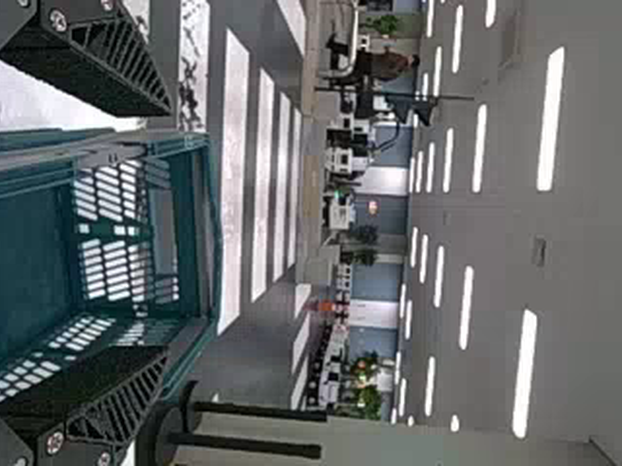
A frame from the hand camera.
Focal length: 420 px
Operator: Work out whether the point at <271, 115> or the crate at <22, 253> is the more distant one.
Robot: The point at <271, 115>.
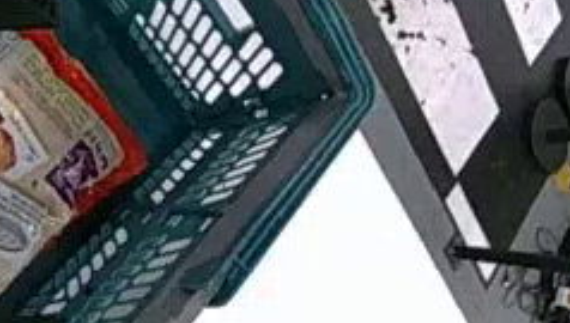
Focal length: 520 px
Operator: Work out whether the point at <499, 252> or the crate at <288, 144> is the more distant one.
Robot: The point at <499, 252>.
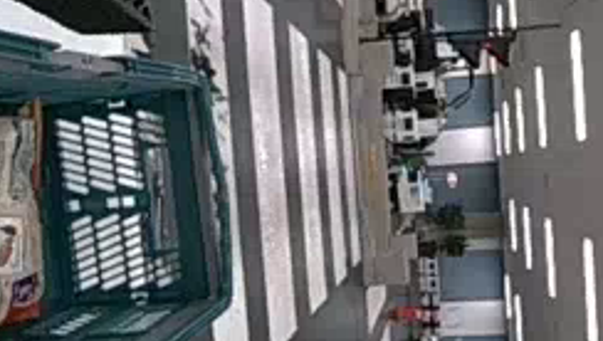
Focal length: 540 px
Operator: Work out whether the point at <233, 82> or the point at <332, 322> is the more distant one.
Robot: The point at <332, 322>.
